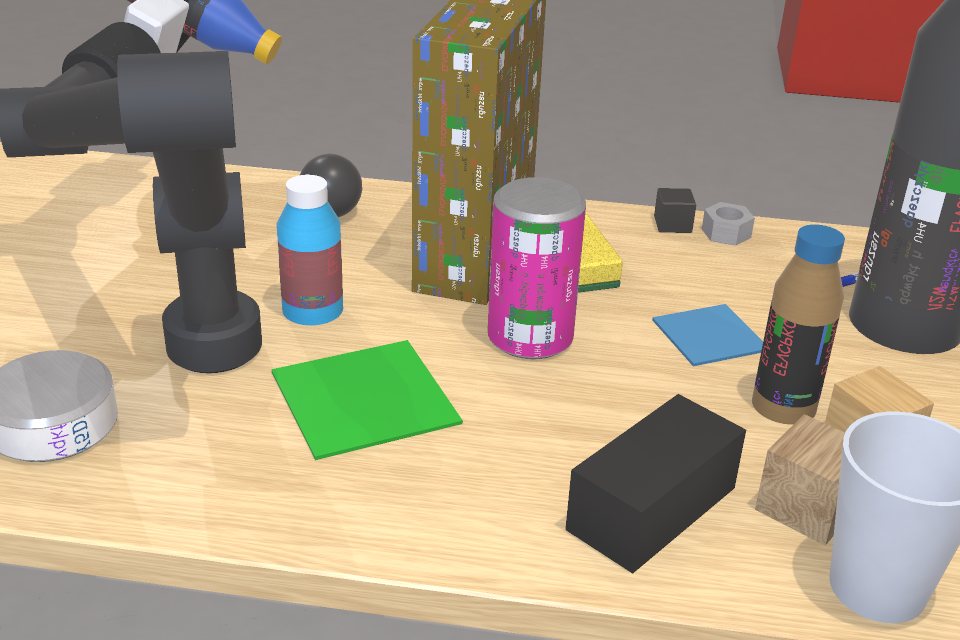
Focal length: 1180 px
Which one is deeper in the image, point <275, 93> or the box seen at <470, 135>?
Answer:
point <275, 93>
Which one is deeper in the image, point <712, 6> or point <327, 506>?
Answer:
point <712, 6>
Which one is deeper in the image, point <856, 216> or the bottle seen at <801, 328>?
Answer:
point <856, 216>
